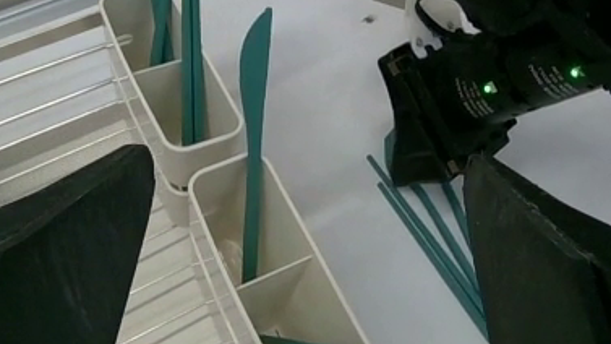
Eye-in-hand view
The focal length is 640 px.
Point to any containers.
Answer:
(237, 234)
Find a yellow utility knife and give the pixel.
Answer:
yellow utility knife not visible
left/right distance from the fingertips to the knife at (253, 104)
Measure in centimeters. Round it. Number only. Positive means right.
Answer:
-3
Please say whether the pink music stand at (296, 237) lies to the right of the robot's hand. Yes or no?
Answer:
can't see any pink music stand
